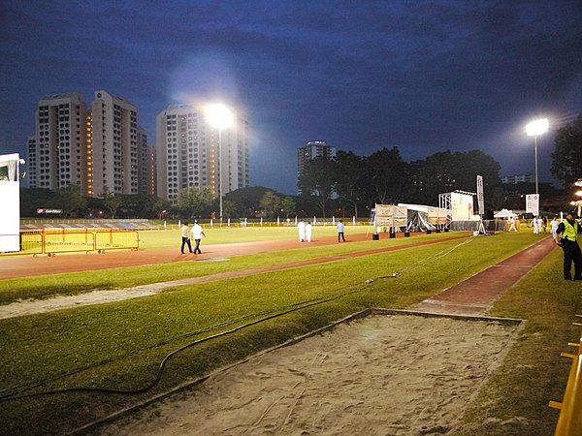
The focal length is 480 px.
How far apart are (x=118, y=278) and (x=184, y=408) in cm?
1006

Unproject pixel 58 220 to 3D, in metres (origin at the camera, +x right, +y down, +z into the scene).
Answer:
(-31.94, 0.33, 65.44)

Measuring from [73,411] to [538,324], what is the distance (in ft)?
23.1

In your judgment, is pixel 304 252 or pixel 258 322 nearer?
pixel 258 322

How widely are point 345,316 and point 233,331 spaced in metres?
2.38

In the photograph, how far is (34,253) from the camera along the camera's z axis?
23047 millimetres

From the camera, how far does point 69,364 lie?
5.82 meters

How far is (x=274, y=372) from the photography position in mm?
5801

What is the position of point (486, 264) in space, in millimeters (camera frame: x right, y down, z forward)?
(7077, 1703, 17234)

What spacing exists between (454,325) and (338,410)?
14.2ft

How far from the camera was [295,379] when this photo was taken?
557 centimetres

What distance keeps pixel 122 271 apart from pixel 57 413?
1177cm

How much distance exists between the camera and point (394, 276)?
45.6ft

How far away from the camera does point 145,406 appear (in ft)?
15.5

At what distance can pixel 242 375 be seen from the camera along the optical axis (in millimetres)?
5680

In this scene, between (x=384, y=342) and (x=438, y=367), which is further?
(x=384, y=342)

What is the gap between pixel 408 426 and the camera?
4262 mm

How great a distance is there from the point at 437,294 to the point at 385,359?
17.5ft

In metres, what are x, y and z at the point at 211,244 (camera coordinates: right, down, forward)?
(-5.27, 1.78, 31.73)

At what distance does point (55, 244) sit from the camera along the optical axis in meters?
30.7

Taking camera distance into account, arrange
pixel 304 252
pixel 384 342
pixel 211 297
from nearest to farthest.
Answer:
pixel 384 342, pixel 211 297, pixel 304 252

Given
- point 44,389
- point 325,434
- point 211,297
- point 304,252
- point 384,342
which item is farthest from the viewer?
point 304,252

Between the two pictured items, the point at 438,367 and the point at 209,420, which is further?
the point at 438,367
